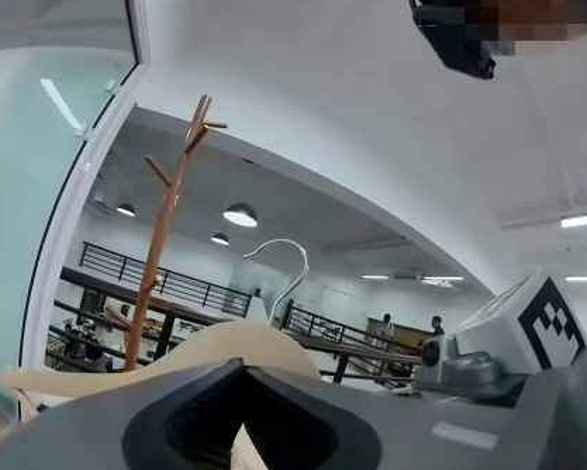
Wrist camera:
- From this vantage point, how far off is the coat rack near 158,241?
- Maybe 0.47 m.
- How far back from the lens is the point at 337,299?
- 8.15 m or so.
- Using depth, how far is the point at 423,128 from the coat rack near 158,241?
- 2.94 m or so.
